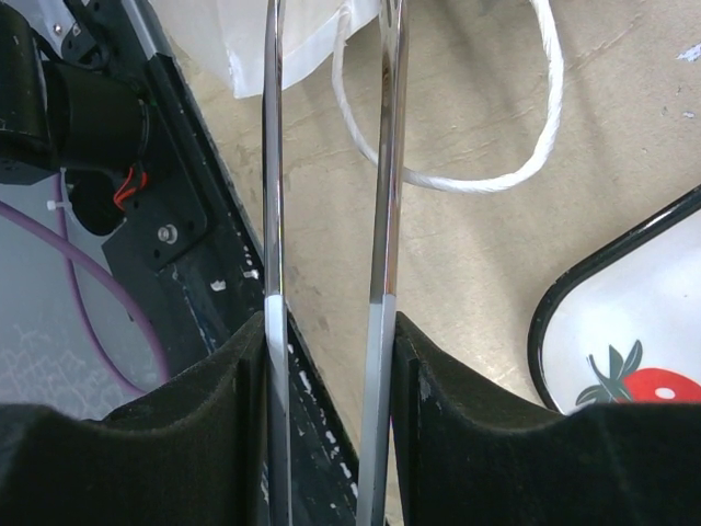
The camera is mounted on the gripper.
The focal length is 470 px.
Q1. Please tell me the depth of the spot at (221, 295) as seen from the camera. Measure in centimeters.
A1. 31.0 centimeters

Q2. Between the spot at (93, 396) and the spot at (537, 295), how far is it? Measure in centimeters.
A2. 36.0 centimeters

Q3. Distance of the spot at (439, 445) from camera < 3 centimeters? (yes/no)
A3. no

